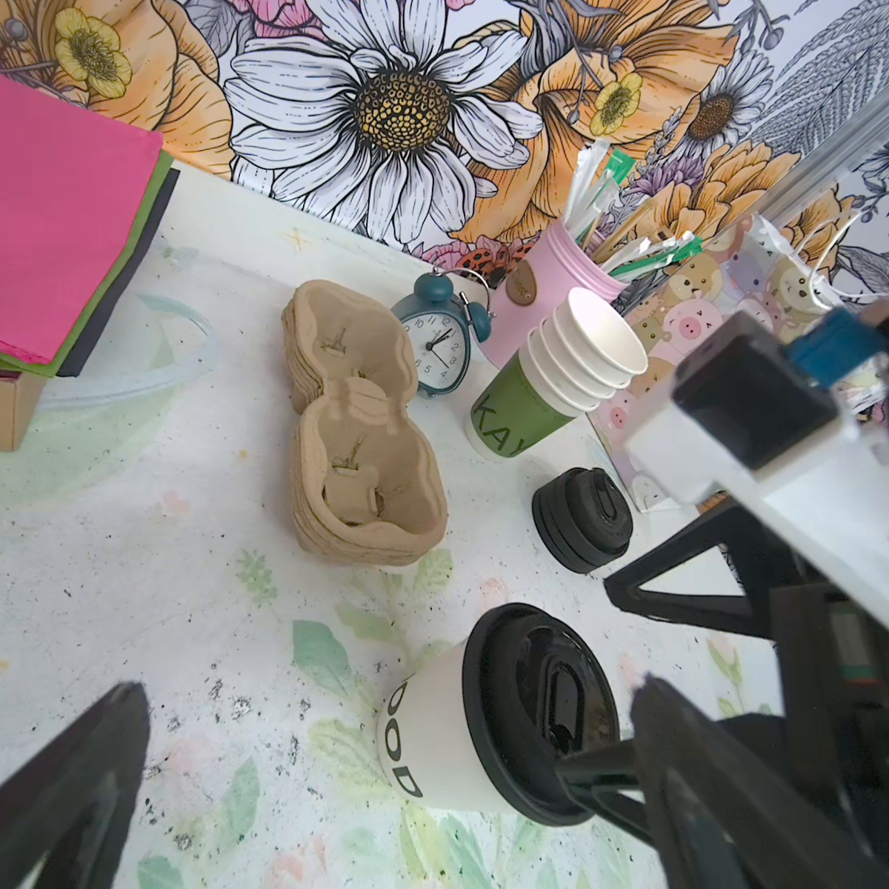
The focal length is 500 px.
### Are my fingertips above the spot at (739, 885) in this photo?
Yes.

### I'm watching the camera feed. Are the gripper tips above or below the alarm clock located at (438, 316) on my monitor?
Below.

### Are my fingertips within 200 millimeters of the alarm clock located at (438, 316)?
No.

